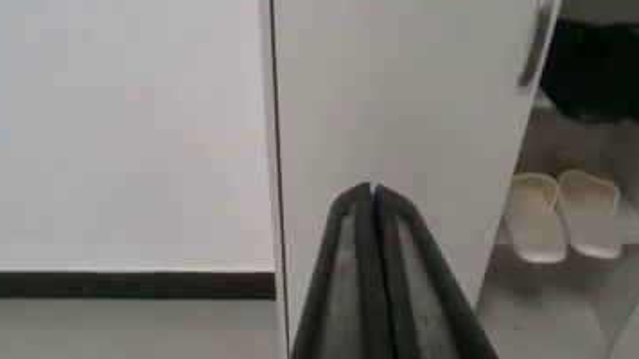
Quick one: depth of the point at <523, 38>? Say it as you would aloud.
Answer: Five hundred eleven millimetres.
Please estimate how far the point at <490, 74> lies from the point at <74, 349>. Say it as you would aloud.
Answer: Eight hundred forty-two millimetres.
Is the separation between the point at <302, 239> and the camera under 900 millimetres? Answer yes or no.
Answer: Yes.
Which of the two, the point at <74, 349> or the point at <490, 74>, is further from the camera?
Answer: The point at <74, 349>.
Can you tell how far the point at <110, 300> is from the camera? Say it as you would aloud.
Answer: One thousand eighty-seven millimetres.
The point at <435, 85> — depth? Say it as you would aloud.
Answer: Five hundred thirty-three millimetres.
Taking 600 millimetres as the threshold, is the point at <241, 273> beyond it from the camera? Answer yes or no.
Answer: Yes.
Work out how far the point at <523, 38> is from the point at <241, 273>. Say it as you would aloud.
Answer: Six hundred ninety-one millimetres.
